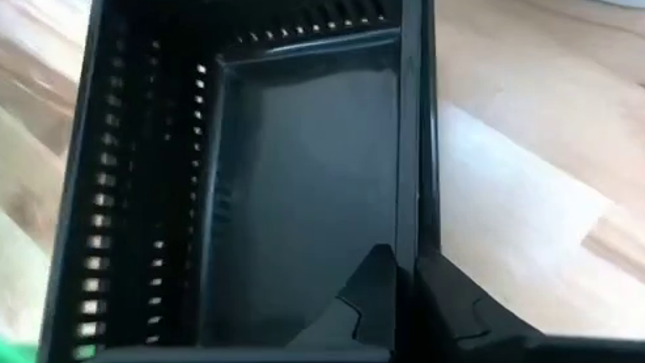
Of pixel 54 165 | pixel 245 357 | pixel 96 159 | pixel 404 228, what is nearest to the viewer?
pixel 245 357

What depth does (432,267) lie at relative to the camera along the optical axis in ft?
0.283

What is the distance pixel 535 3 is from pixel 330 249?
138 mm

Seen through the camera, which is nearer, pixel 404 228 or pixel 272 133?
pixel 404 228

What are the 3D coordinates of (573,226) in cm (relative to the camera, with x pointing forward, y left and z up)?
(16.2, -10.0, -1.8)

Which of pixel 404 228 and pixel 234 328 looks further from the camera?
pixel 234 328

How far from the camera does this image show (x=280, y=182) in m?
0.170

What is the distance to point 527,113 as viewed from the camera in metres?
0.174

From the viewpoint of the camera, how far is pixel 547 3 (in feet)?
0.582

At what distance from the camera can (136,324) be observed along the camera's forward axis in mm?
146

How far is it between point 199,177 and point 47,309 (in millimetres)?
69

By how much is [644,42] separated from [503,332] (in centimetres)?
16.8

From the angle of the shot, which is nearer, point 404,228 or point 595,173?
point 404,228

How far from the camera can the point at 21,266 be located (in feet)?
0.794

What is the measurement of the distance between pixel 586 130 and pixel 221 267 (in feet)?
0.515

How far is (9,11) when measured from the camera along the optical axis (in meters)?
0.277

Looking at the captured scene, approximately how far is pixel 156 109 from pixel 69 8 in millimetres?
151

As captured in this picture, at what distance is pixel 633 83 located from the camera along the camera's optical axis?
6.42 inches

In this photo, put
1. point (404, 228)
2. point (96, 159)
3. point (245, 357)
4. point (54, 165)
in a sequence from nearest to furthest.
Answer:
point (245, 357) < point (404, 228) < point (96, 159) < point (54, 165)

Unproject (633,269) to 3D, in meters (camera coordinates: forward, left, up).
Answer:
(0.153, -0.119, -0.034)

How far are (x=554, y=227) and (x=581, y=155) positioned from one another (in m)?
0.031

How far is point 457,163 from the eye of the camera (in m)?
0.180

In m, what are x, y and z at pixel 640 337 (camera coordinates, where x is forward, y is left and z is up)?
(0.147, -0.118, -0.058)
